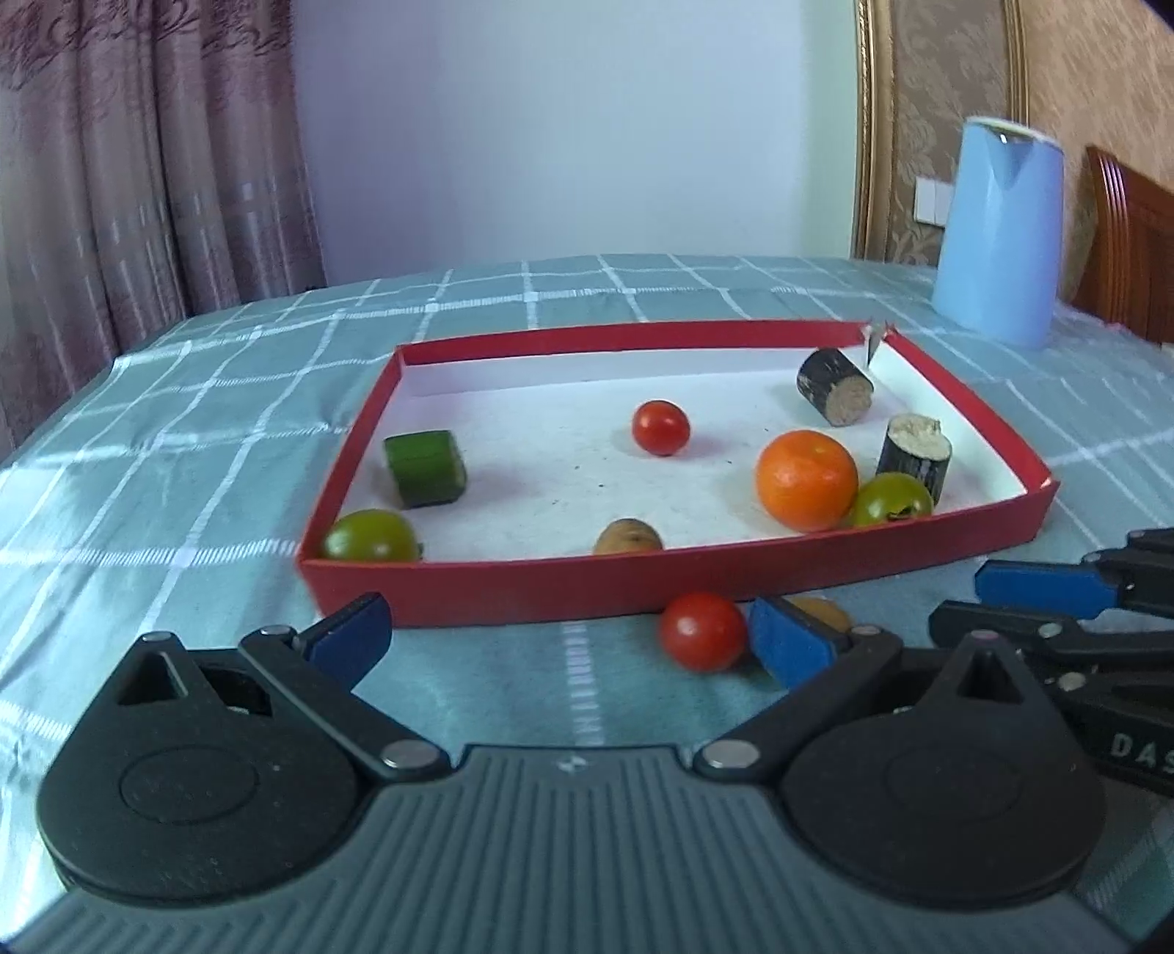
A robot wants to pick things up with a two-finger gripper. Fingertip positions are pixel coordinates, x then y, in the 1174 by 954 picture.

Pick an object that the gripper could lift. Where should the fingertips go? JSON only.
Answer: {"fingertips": [[627, 419], [696, 471]]}

